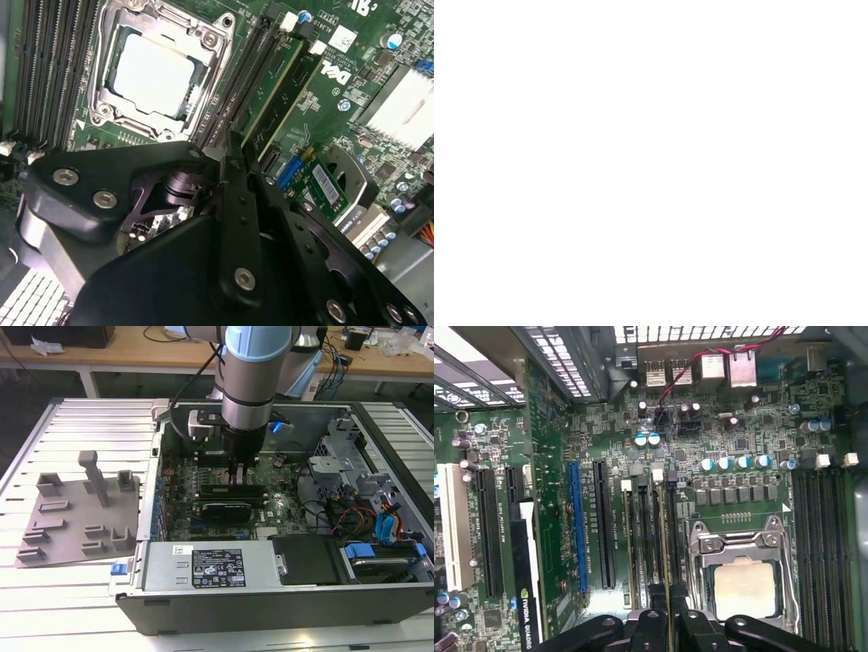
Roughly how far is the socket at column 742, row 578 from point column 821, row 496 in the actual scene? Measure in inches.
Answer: 3.3
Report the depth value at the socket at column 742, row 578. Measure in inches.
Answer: 7.5
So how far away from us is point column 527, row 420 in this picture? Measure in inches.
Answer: 4.8
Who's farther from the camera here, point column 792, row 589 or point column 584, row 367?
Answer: point column 792, row 589
